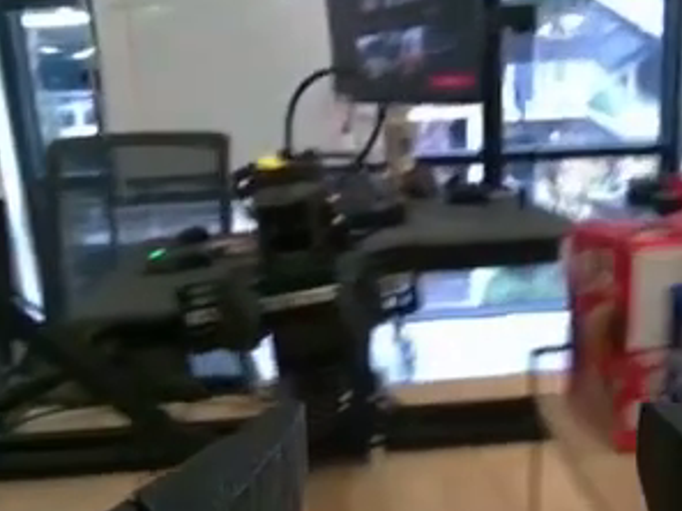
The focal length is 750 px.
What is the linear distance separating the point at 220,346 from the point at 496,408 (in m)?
0.374

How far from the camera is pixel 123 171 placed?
196.4cm

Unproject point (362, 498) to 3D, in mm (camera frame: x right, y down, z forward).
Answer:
(21, 223, 673)

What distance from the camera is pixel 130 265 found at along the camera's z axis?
1442 mm

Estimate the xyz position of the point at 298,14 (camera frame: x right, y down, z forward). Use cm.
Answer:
(-16.6, -98.8, 317.1)

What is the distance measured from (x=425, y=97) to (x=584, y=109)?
250.9 cm

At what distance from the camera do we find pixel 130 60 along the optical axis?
10.517 feet

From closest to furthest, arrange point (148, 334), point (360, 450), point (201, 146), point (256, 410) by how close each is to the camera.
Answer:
point (360, 450) < point (256, 410) < point (148, 334) < point (201, 146)

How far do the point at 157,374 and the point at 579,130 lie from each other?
9.441 ft

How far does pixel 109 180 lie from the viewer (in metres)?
1.975

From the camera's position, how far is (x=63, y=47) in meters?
3.584

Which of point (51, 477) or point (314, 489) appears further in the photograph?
point (51, 477)

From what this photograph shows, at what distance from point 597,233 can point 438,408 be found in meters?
0.437

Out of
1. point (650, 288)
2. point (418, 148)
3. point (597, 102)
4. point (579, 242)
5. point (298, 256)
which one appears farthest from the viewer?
point (597, 102)

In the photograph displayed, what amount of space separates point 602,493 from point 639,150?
3.391 metres

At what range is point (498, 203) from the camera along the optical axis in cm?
141.4

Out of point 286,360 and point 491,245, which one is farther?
point 491,245

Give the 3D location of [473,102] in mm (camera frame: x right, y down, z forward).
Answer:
(204, -232, 1138)

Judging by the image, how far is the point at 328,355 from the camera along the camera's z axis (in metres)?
0.735

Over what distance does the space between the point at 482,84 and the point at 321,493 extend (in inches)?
26.99

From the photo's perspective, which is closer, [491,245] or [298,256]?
[298,256]

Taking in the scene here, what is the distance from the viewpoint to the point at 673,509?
3.46 inches

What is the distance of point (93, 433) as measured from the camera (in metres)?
0.820
